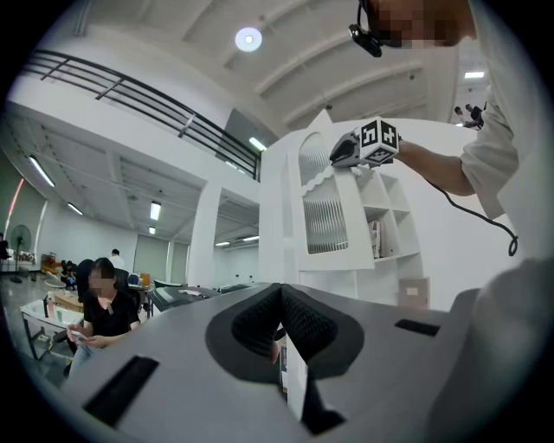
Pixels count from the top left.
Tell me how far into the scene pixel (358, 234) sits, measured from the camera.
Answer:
Seen from the camera, pixel (358, 234) lies at a depth of 0.315 m.
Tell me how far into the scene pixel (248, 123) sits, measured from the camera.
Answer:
Seen from the camera, pixel (248, 123) lies at a depth of 3.406 m.
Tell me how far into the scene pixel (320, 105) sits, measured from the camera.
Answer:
Seen from the camera, pixel (320, 105) lies at a depth of 3.582 m.
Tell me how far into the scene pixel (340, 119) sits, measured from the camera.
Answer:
Seen from the camera, pixel (340, 119) lies at a depth of 3.558 m.
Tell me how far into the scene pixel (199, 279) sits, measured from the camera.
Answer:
Seen from the camera, pixel (199, 279) lies at a depth of 1.260 m.
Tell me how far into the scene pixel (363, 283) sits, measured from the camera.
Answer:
Seen from the camera, pixel (363, 283) lies at a depth of 0.987 m.
